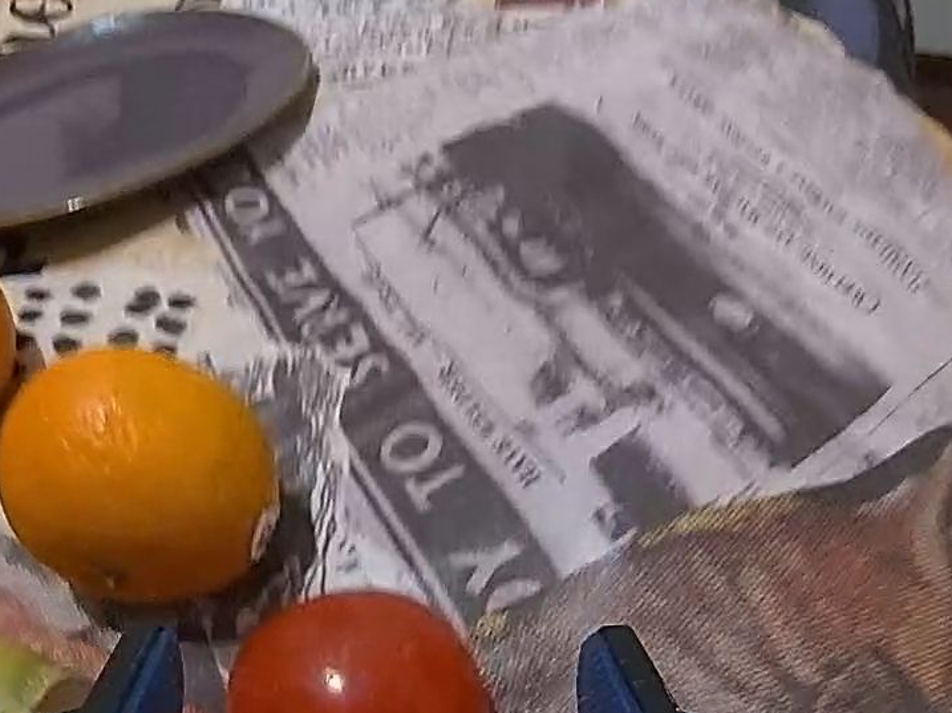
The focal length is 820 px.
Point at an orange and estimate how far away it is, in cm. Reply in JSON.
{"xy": [136, 472], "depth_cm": 15.2}
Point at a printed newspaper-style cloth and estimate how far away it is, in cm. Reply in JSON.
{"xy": [600, 304], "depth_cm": 22.6}
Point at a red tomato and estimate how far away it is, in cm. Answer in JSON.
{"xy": [357, 700], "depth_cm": 13.0}
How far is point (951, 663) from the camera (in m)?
0.148
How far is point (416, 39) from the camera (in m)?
0.330
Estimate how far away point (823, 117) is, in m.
0.272
